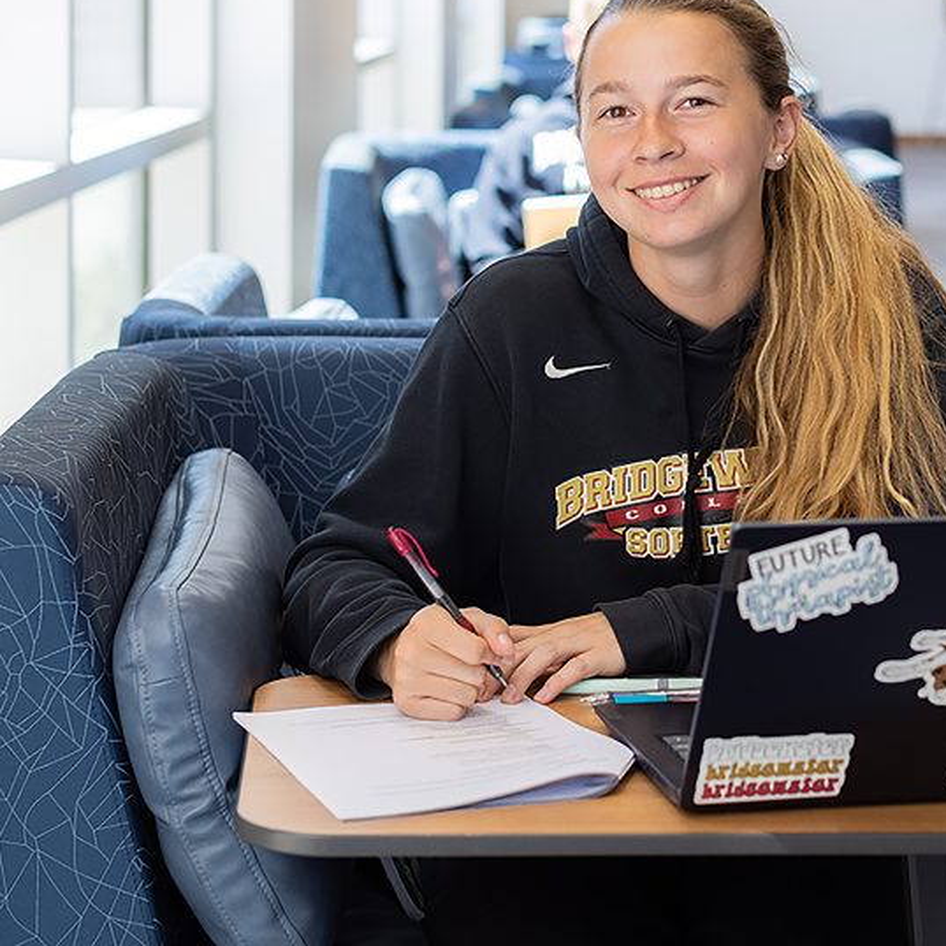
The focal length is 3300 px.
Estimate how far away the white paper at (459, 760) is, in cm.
231.4
